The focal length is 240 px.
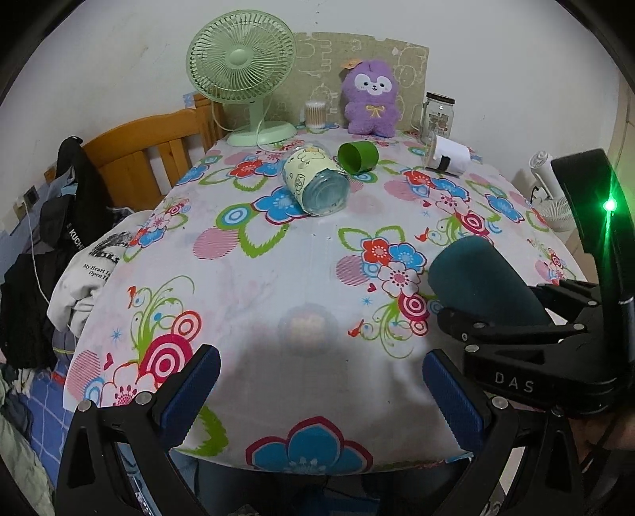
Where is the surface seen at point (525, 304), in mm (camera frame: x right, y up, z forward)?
(134, -18, 116)

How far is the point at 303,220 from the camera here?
0.278m

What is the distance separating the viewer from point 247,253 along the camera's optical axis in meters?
0.243

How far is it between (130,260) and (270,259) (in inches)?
7.49

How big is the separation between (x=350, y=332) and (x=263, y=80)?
0.470m

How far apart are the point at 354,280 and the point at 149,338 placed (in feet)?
0.643

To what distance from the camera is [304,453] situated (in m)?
0.124

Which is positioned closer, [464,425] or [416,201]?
[464,425]

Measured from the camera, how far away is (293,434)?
13.3cm

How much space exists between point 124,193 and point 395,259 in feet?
3.111

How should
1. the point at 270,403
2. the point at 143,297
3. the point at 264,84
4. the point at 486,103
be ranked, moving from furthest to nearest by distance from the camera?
the point at 486,103 → the point at 264,84 → the point at 143,297 → the point at 270,403

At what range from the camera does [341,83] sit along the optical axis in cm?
49.6

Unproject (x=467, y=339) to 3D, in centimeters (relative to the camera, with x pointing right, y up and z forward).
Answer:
(8.8, -3.7, 12.2)

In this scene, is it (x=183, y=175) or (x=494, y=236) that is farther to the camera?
(x=183, y=175)

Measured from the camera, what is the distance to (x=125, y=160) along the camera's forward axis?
55.7 centimetres

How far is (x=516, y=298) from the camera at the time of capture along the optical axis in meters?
0.120

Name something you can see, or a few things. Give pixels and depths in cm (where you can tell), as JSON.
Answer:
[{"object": "lidded jar", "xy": [439, 115], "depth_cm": 43.4}, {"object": "green cup", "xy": [357, 157], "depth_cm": 35.1}, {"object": "glass jar", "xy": [316, 181]}, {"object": "green fan", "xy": [242, 68]}, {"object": "purple plush", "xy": [371, 97], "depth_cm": 45.2}, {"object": "white roll", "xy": [451, 155], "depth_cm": 32.9}]

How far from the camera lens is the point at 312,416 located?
0.142 meters
